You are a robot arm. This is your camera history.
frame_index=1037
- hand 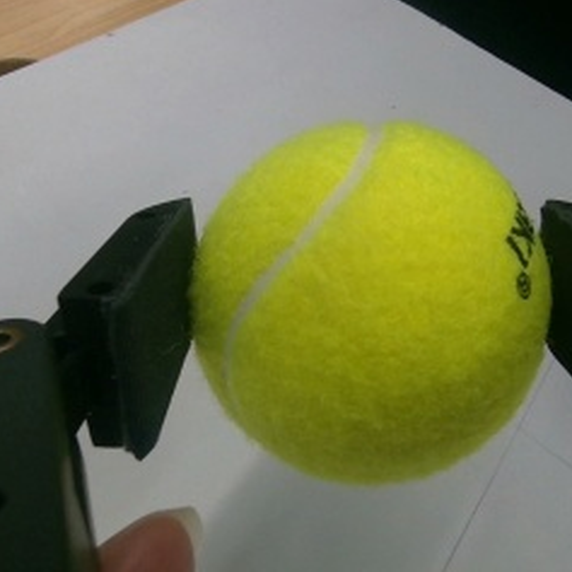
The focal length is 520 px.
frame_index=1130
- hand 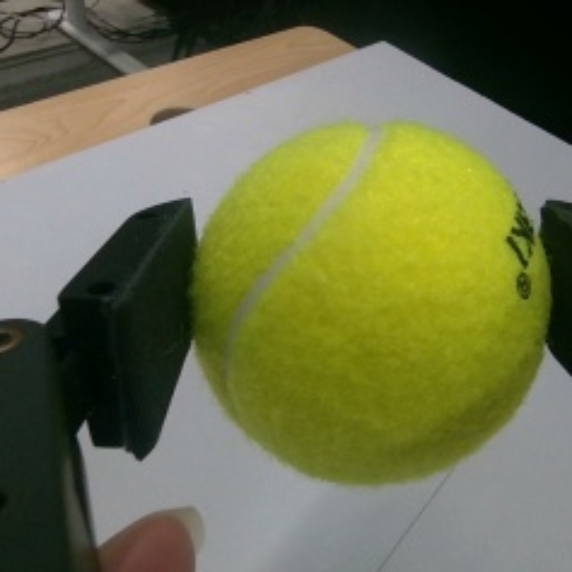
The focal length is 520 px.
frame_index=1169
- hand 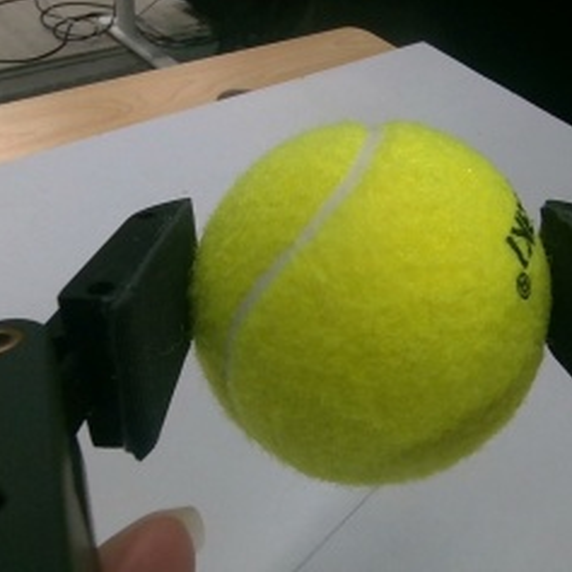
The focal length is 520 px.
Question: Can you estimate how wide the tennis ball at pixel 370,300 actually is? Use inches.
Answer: 2.6

